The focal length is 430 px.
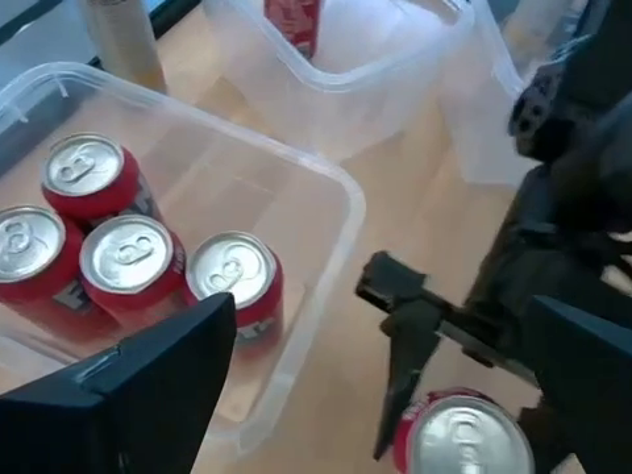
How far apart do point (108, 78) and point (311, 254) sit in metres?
0.222

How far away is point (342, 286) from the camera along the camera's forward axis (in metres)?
0.403

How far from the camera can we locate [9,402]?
0.044 meters

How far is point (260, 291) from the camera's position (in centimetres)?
26.4

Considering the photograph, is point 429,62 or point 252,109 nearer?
point 429,62

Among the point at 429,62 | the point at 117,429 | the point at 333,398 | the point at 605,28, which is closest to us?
the point at 117,429

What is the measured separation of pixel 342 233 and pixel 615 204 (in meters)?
0.142

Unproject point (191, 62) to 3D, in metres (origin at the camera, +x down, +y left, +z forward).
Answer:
(-0.209, 0.149, 0.515)

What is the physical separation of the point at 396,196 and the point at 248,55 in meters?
0.207

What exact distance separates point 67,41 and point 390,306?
0.543m

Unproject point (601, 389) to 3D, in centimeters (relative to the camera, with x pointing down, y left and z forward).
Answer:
(2.8, -5.3, 7.6)

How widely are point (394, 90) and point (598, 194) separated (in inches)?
10.19

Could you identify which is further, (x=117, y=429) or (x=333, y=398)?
(x=333, y=398)

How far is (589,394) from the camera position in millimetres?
79

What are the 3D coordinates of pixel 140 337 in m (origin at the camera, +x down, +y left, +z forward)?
(0.019, 0.033, 0.080)

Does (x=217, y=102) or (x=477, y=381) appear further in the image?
(x=217, y=102)

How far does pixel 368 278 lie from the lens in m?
0.235

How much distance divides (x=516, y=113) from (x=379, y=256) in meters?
0.144

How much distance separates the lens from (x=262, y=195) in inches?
17.35

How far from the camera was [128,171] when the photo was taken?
0.992ft

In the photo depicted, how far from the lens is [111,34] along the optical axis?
1.308 ft

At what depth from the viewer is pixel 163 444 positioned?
0.242ft

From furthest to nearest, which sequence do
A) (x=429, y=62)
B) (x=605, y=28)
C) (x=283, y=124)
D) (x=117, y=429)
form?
1. (x=283, y=124)
2. (x=429, y=62)
3. (x=605, y=28)
4. (x=117, y=429)
